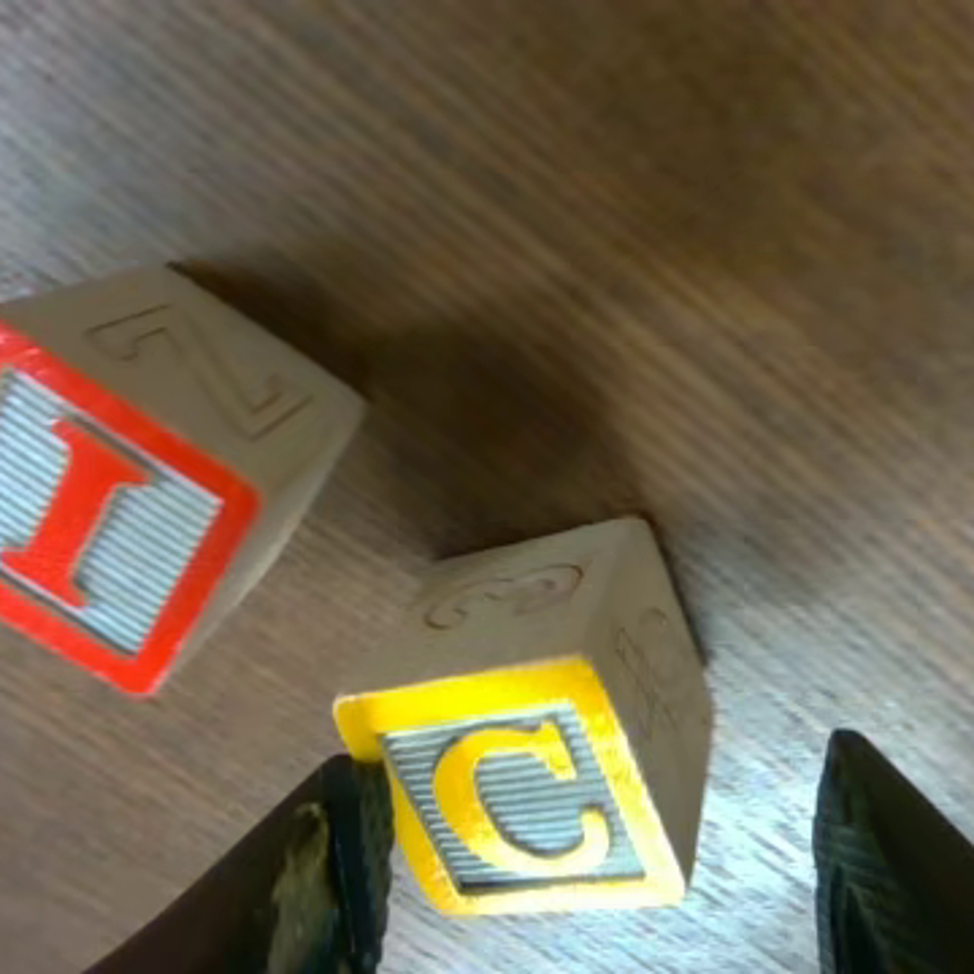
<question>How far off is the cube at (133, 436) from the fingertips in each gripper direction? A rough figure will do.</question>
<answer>39 mm left, 42 mm up and 2 mm forward</answer>
